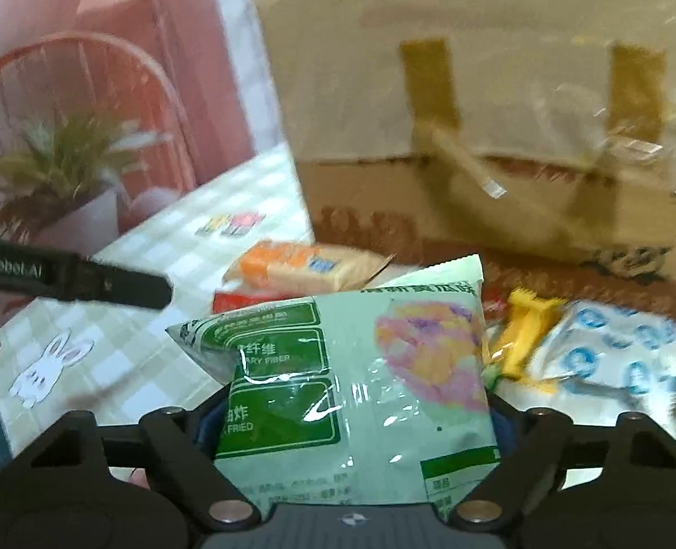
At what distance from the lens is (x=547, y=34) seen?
0.516ft

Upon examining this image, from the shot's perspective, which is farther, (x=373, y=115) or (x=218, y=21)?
(x=218, y=21)

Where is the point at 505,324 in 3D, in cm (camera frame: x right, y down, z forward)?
(10.0, 3.0, 23.8)

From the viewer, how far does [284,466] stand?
0.091 m

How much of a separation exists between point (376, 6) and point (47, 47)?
471 millimetres

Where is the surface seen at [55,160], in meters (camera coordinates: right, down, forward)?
(-0.377, -0.154, 0.457)

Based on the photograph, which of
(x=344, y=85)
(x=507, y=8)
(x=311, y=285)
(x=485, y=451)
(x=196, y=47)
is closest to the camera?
(x=485, y=451)

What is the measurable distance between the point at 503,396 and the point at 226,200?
1.372ft

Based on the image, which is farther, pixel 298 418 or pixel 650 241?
pixel 650 241

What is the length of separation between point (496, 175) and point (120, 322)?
12.61 inches

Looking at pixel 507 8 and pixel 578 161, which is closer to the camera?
pixel 507 8

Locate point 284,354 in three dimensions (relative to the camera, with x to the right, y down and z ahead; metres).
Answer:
(-0.014, 0.021, 0.109)

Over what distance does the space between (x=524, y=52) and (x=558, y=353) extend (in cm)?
14.9

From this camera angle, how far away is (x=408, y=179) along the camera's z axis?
25.4 centimetres

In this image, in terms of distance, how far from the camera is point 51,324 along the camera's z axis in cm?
36.8

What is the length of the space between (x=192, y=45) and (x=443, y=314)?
613 millimetres

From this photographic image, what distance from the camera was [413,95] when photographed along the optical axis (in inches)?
8.53

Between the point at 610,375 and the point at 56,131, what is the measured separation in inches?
24.47

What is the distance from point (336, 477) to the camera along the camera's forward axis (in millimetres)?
89

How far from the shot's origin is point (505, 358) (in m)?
0.208

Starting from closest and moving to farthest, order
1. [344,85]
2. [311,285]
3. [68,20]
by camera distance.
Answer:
[344,85] < [311,285] < [68,20]

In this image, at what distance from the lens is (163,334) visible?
311 millimetres

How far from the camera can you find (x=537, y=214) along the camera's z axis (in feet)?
0.712
